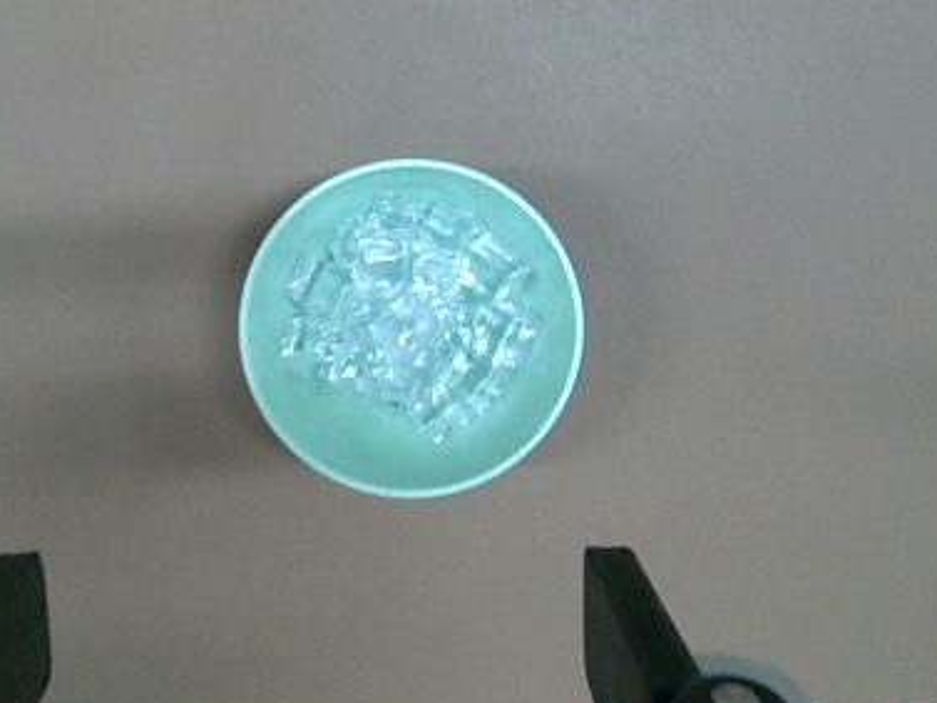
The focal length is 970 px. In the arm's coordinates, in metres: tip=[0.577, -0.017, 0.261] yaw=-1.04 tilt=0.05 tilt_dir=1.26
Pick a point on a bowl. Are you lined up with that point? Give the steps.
Bowl: pixel (354, 440)
Going straight down, the gripper lands at: (367, 321)
Offset right in the picture ~ -0.006 m
Offset up in the picture ~ -0.049 m
Picture right, in the arm's axes = (cos(yaw), sin(yaw)) = (cos(-1.04), sin(-1.04)) = (0.506, -0.862)
Picture up, in the arm's axes = (-sin(yaw), cos(yaw)) = (0.862, 0.506)
Move = offset right * picture right + offset up * picture up = -0.006 * (0.506, -0.862) + (-0.049) * (0.862, 0.506) = (-0.045, -0.020) m
New position = tip + move = (0.577, -0.017) + (-0.045, -0.020) = (0.532, -0.037) m
Length of the move = sqrt((-0.045)**2 + (-0.020)**2) = 0.049 m
Lined up (within 0.02 m)? 0.049 >= 0.02, so no
